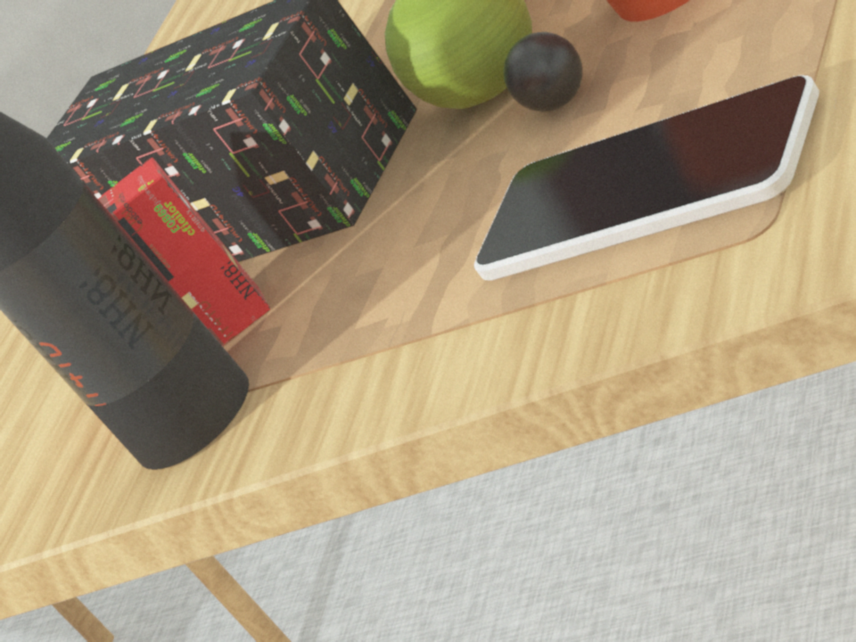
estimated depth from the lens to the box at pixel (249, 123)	91.0 centimetres
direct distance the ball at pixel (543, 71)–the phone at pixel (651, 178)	11.0 centimetres
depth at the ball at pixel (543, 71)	88.0 centimetres
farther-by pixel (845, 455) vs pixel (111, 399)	112.1 centimetres
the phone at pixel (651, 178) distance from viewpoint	79.0 centimetres
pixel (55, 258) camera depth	80.9 centimetres
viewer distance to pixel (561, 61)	88.1 centimetres
